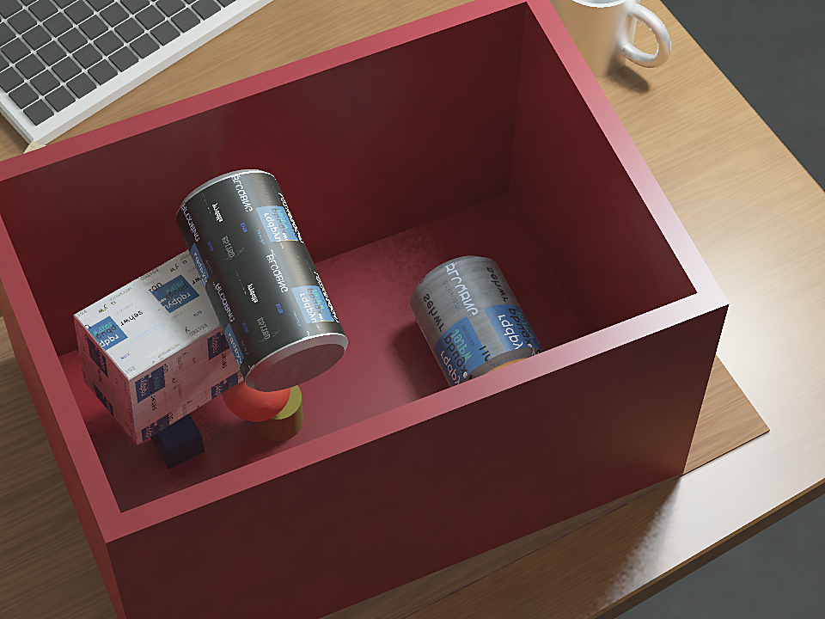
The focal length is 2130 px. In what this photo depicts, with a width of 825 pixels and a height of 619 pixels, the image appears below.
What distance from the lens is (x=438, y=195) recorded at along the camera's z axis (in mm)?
1487

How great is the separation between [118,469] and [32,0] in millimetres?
396

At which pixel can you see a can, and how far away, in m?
(260,280), 1.249 m

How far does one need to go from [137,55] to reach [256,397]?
341 millimetres

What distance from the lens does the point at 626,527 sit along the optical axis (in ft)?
4.587

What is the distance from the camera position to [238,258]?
125.5 cm

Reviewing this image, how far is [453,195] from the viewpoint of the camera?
4.905ft

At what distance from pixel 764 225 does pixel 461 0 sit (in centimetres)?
29.4

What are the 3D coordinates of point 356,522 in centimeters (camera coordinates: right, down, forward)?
(-3.3, 12.6, 126.1)

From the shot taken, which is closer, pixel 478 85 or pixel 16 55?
pixel 478 85

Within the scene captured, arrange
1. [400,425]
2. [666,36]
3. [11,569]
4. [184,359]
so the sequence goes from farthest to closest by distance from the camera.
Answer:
1. [666,36]
2. [11,569]
3. [184,359]
4. [400,425]

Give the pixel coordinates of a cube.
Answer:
(179, 442)

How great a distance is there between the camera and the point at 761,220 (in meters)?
1.522

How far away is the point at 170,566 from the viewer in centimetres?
120.4

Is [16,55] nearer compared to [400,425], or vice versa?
[400,425]

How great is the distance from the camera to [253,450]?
1.418 m

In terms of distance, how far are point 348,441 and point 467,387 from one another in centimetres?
7.5

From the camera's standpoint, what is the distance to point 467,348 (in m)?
1.389

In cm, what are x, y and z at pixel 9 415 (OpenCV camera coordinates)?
(-27.2, 7.1, 143.2)
